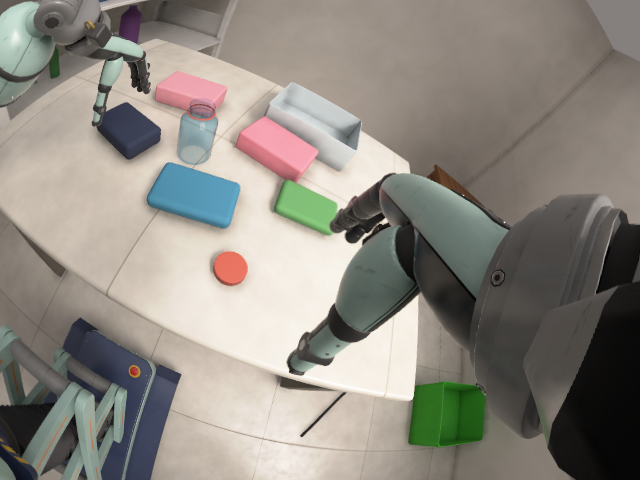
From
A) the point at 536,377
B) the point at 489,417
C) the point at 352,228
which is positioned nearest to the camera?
the point at 536,377

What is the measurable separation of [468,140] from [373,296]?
111.01 inches

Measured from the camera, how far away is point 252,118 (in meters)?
0.739

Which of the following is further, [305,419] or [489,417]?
[489,417]

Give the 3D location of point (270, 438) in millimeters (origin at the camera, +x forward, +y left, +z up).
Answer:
(922, 231, -927)

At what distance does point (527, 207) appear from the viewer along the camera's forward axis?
1712 millimetres

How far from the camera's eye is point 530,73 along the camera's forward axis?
143.1cm

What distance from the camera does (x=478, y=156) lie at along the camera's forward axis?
230.9 centimetres

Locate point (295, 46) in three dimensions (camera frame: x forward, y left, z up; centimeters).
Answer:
(186.1, 22.5, 177.4)

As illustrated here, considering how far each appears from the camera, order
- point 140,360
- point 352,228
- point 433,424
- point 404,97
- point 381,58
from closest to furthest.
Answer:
point 352,228 < point 140,360 < point 433,424 < point 381,58 < point 404,97

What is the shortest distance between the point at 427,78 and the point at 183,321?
2499 mm

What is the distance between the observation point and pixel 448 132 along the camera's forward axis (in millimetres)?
2213

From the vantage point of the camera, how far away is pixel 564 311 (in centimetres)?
1.8

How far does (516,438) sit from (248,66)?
12.451ft

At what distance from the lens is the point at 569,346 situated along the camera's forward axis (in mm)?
12

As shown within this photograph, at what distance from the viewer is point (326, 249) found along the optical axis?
2.013ft

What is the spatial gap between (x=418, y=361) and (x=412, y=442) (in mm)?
575

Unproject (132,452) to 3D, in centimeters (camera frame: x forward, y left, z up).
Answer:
(52.6, 70.6, -80.0)

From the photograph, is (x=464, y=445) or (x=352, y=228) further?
(x=464, y=445)

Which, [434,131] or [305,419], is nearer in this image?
[305,419]

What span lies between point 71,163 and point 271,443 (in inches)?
51.18

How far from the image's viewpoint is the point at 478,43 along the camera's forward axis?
56.56 inches

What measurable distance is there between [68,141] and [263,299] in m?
0.651
